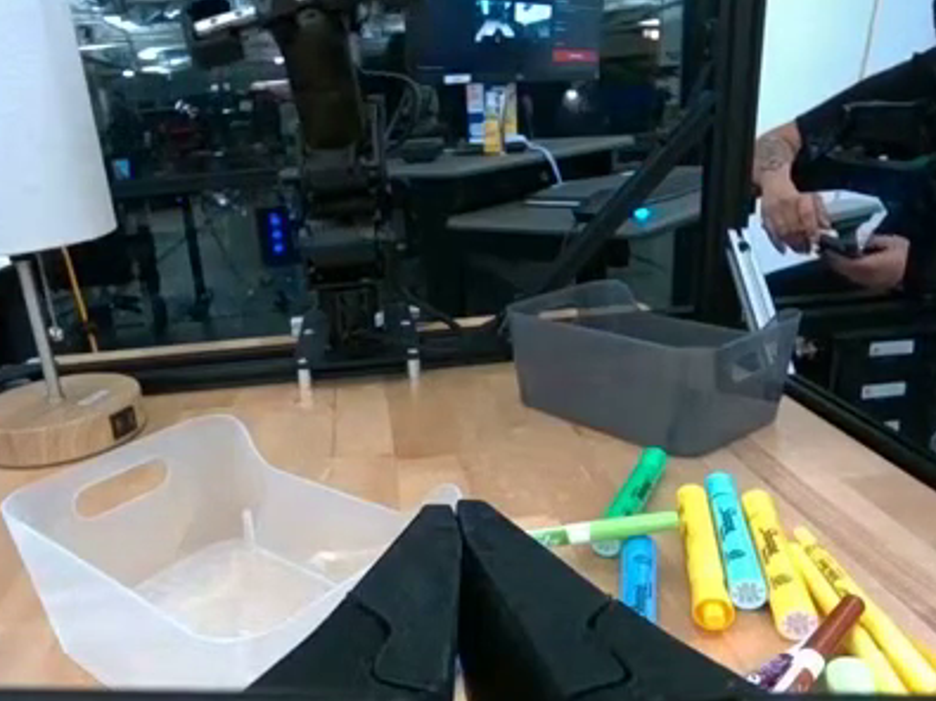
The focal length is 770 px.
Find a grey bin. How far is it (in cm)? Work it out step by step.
Location: (669, 382)
Edges: (515, 346), (782, 391)
Span in the image = √((782 - 515)² + (391 - 346)²) = 271 px
True span ≈ 20.3 cm
Depth = focal length × true span / span in the image = 770 × 20.3 / 271 = 57.7 cm
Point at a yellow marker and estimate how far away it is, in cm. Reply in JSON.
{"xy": [704, 564], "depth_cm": 39.4}
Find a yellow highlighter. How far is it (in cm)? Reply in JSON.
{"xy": [915, 673], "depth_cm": 31.6}
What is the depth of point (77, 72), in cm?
57.8
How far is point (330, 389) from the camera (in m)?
0.738
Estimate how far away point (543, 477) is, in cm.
53.7
